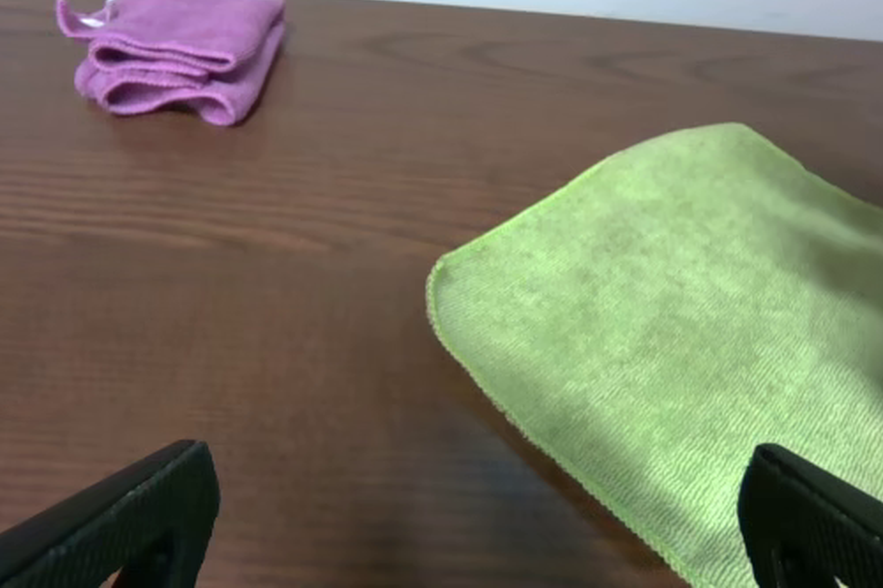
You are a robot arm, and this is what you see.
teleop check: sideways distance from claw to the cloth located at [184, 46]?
Left by 186 mm
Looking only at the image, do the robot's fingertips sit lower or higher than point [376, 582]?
Higher
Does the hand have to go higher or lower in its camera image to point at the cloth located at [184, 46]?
Up
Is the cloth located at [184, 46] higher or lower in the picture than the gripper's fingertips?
Higher
